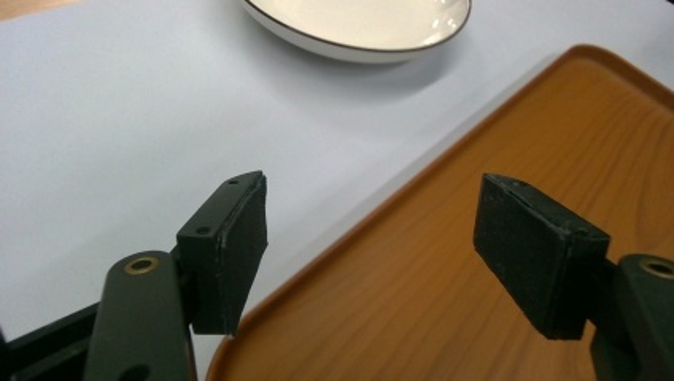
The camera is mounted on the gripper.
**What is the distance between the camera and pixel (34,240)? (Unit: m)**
0.147 metres.

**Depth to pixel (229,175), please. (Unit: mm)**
179 millimetres.

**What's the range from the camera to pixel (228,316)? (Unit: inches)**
3.0 inches.

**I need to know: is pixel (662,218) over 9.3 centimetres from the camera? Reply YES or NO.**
YES.

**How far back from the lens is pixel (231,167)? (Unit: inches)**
7.1 inches.

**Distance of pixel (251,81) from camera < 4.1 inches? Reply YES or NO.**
NO.

